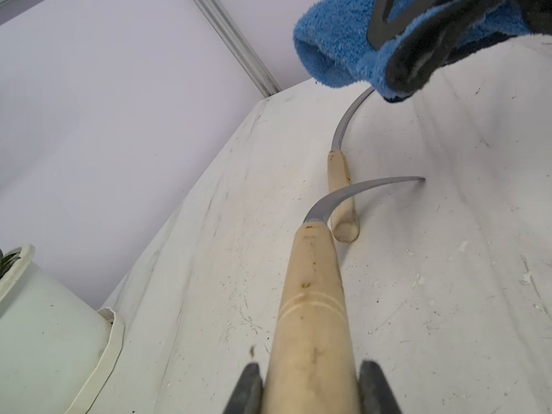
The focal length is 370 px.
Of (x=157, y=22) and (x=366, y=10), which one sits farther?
(x=157, y=22)

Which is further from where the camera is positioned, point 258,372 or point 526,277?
point 526,277

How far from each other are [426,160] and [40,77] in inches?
22.47

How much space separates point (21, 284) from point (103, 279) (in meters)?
0.23

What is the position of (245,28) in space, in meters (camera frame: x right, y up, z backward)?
(-0.063, 0.365, -0.789)

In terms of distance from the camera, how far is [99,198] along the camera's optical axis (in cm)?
62.6

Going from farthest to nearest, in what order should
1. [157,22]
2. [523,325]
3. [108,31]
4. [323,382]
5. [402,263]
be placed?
[157,22], [108,31], [402,263], [523,325], [323,382]

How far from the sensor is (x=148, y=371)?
39.7 cm

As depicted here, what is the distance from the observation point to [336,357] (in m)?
0.09

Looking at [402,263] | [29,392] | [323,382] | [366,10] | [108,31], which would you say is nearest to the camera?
[323,382]

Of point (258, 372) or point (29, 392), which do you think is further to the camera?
point (29, 392)

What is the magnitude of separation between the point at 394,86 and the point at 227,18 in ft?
2.41

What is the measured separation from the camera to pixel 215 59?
0.79m

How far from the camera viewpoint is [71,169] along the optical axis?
1.978 feet

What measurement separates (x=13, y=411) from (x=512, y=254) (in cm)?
45.3

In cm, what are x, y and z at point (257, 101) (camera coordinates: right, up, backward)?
(-4.0, 23.2, -85.6)

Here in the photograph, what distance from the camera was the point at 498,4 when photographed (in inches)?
5.73

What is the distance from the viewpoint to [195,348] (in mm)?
371

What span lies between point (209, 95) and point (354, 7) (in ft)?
1.94

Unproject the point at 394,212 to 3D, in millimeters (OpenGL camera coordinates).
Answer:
(103, -4, -309)

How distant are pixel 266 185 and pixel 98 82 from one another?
1.144 feet

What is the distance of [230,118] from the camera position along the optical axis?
2.629 ft

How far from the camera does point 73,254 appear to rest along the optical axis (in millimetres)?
597
